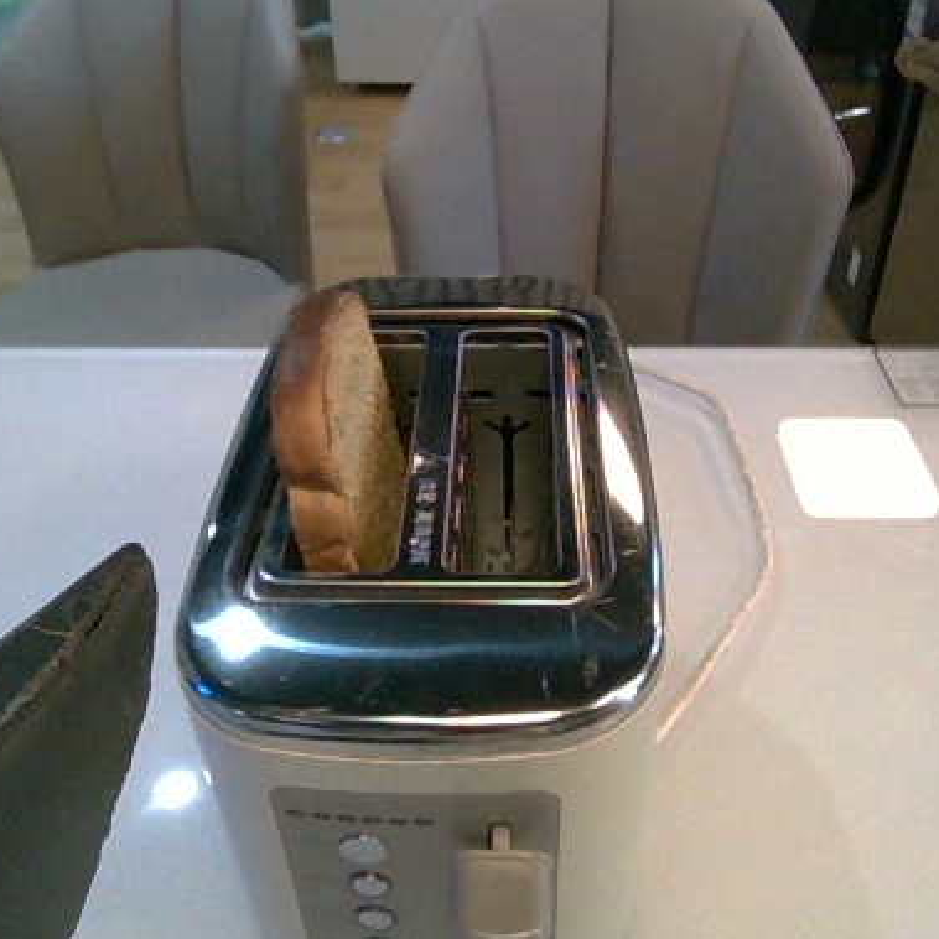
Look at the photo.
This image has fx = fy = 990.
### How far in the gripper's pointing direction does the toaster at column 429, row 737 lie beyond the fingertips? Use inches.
4.2 inches

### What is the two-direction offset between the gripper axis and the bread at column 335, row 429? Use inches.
2.2 inches to the left, then 4.5 inches down

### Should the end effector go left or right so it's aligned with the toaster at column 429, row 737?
Left

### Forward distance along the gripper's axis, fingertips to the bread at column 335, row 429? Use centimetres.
19.9 centimetres

